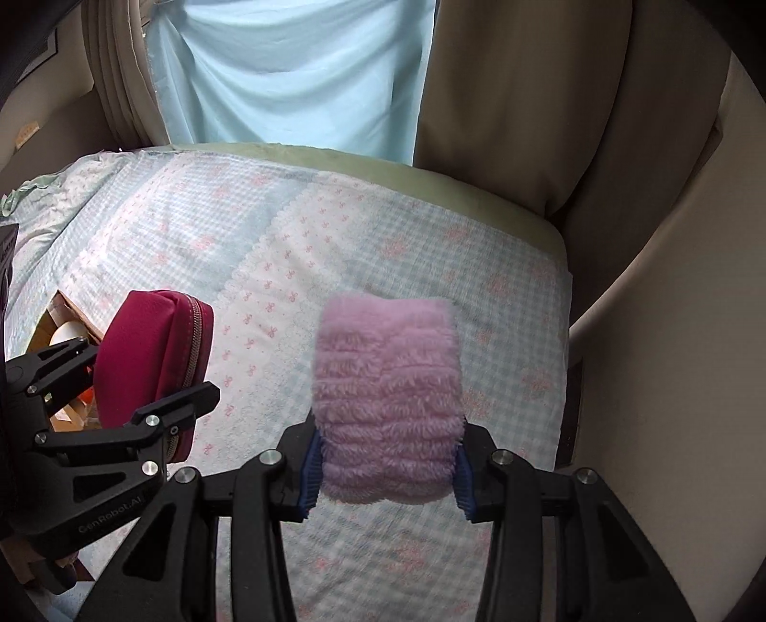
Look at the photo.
Side to side, the width of the fluffy pink cloth is about 4.6 centimetres.
Of the pale blue sheet at pixel [365, 91] and the fluffy pink cloth, the more remote from the camera is the pale blue sheet.
